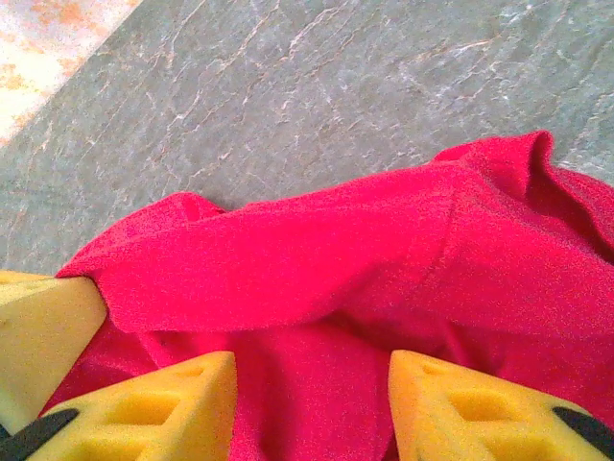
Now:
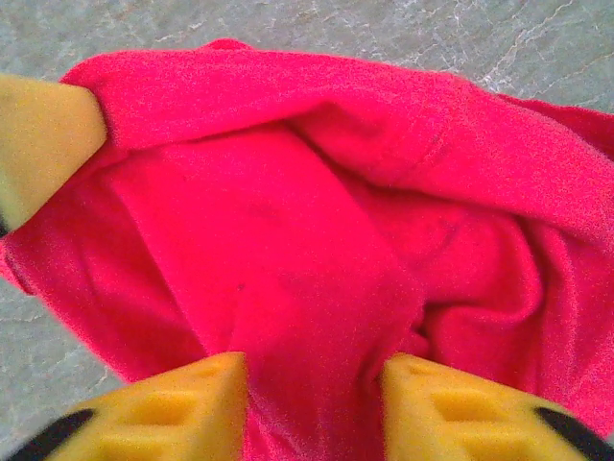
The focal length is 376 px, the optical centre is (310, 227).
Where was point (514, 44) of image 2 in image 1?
[592, 115]
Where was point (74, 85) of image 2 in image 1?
moved
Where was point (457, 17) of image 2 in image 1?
[505, 97]
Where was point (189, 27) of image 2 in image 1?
[218, 158]
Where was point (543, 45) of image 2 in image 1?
out of view
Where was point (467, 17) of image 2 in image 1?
[519, 94]
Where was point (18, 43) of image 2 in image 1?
[85, 197]
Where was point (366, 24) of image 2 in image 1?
[397, 124]
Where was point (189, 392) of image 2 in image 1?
on the gripper
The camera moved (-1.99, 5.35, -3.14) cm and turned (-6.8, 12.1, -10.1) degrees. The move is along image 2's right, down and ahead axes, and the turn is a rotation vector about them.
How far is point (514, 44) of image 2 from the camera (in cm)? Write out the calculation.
Match in image 1: (592, 115)
Lens distortion: small
With the camera's turn undone = (592, 115) rotated by (6.8, -12.1, 10.1) degrees = (507, 123)
Shift in y = 123 - 44 = 79 px
Pixels from centre = 123 - 227 = -104 px
Depth = (focal length · move down - pixels from centre · move ahead) / shift = (376 · 5.35 - (-104) · (-3.14)) / 79 = (2011.6 - 326.56) / 79 = 1685.04 / 79 = 21.3 cm
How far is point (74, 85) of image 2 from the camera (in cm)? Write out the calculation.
Match in image 1: it moved, so can't triangulate
Estimated depth ≈ 10.1 cm
